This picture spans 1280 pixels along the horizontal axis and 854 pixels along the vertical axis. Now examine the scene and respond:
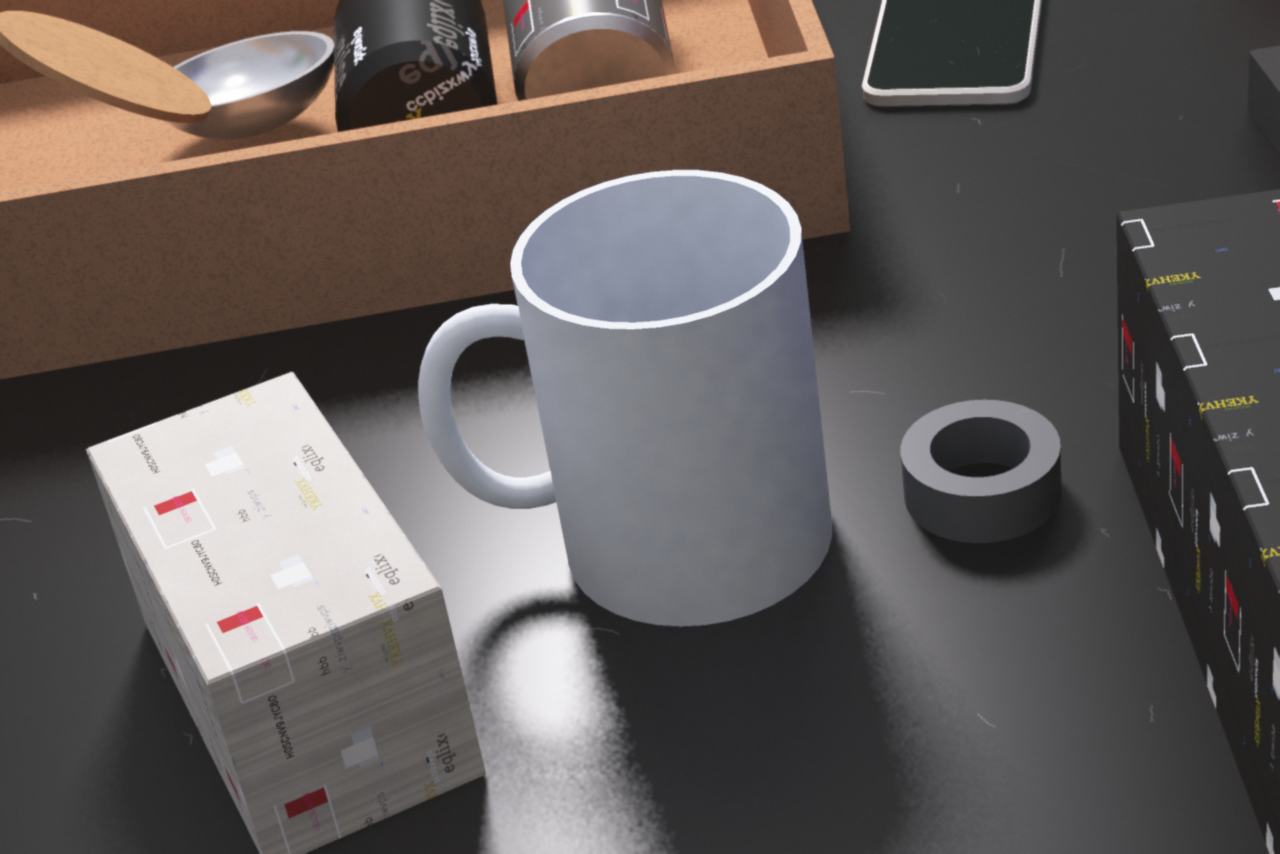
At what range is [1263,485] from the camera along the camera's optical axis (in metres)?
0.59

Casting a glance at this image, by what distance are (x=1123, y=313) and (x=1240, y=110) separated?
0.796 feet

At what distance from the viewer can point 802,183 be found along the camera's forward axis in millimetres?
876

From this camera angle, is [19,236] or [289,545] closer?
[289,545]

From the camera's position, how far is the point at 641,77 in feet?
3.09

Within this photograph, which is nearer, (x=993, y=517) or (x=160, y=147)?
(x=993, y=517)

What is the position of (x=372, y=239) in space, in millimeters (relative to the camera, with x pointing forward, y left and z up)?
(869, 100, 70)

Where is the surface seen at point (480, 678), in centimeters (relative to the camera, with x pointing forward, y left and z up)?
(71.2, 4.9, -7.7)

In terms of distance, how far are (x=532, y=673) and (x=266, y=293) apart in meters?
0.23

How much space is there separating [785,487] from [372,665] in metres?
0.14

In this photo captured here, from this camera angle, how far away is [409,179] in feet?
2.81

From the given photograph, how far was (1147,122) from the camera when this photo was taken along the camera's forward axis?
92.7cm

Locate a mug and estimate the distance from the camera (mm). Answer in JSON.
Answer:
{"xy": [665, 404], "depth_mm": 668}

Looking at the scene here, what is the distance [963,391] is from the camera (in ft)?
2.62

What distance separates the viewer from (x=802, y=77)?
0.85m

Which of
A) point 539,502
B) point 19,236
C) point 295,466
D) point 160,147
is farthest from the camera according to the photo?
point 160,147

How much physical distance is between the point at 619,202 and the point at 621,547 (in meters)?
0.11

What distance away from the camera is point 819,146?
86.8 cm
